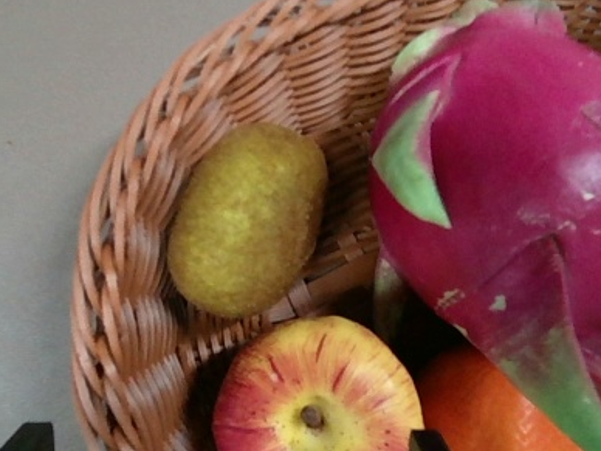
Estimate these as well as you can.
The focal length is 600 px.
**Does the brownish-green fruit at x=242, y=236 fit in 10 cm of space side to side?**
Yes

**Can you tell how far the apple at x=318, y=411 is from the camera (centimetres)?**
18.6 cm

